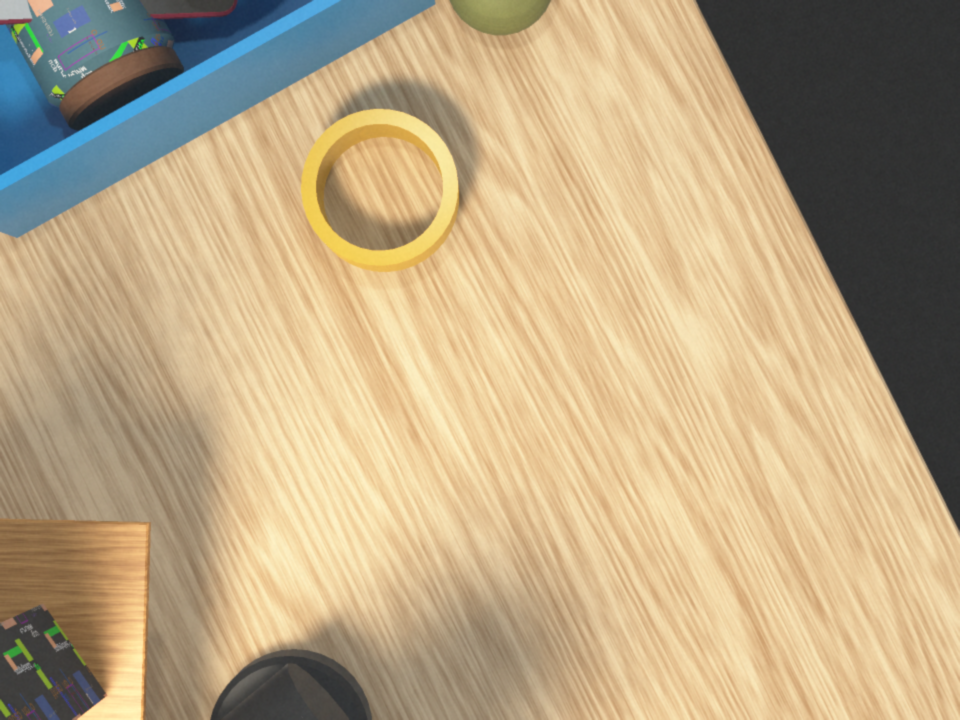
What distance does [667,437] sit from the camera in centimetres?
100.8

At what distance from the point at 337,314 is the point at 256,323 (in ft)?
0.167

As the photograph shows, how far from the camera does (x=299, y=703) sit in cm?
87.8

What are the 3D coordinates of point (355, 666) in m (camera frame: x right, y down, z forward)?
(-0.077, 0.190, 1.004)

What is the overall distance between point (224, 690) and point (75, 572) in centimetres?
17.9

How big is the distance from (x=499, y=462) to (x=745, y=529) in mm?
159

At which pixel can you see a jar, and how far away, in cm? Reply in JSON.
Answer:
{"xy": [95, 55], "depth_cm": 92.7}

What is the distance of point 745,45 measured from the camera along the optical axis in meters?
1.730

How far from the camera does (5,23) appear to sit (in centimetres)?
93.2

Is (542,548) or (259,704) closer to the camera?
(259,704)

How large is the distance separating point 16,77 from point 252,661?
1.288 ft

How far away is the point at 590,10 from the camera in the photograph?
3.330ft

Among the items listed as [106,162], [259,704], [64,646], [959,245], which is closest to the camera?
[64,646]

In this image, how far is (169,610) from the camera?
1.005 metres

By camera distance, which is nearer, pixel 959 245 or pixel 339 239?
pixel 339 239

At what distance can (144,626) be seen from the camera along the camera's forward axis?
82.6cm

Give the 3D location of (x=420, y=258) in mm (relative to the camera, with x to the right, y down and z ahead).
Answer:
(-36, -62, 987)

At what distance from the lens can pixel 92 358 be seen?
1009 millimetres
